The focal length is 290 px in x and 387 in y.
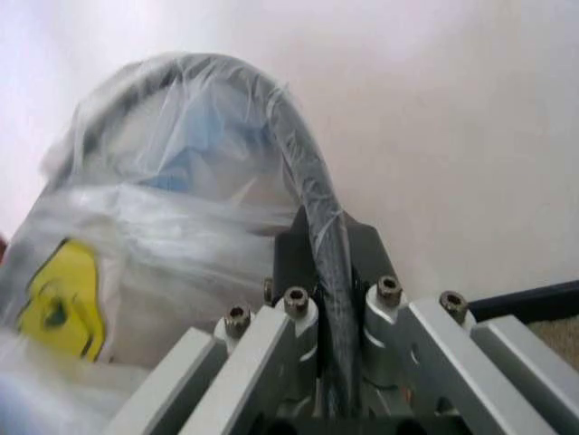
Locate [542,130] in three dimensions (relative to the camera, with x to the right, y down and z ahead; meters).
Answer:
(0.301, -0.079, 0.342)

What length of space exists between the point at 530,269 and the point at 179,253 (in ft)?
1.600

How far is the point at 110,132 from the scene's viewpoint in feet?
0.545

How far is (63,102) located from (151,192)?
0.462 metres

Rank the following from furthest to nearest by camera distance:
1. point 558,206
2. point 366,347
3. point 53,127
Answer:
point 53,127, point 558,206, point 366,347

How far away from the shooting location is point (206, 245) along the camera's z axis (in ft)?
0.529

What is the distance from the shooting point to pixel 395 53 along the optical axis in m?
0.344

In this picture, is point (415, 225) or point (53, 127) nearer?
point (415, 225)

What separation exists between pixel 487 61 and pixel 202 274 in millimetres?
353

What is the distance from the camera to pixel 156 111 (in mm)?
158

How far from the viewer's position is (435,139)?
37.5 cm

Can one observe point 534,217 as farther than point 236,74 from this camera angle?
Yes

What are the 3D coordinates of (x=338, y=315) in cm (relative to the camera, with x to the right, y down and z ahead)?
(1.7, 2.3, 9.3)

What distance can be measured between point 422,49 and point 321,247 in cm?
31.7

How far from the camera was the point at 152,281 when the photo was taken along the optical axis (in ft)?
0.539

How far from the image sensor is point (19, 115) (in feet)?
1.724

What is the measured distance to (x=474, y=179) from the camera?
0.385m

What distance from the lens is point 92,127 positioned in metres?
0.164

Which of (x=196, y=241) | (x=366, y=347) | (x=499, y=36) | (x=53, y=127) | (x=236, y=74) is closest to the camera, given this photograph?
(x=366, y=347)

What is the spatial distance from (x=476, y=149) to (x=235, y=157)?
13.54 inches

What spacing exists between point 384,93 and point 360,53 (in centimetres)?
4.8

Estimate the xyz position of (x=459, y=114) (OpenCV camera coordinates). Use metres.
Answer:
(0.211, -0.096, 0.355)

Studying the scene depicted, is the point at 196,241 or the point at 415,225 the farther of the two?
the point at 415,225
